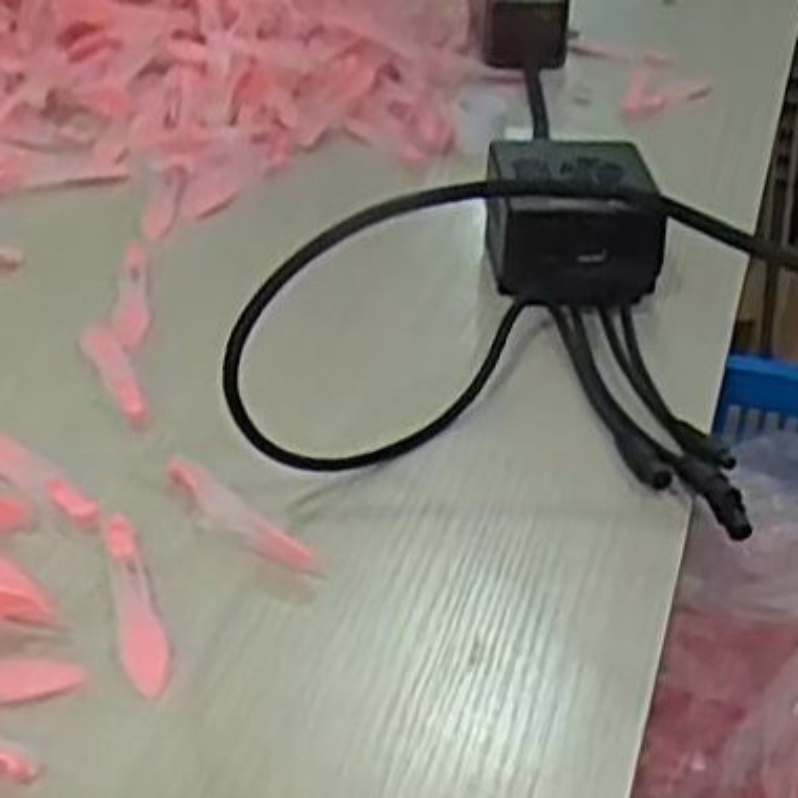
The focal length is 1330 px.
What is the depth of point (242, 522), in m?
0.459
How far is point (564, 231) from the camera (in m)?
0.602
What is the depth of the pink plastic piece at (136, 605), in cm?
43.2
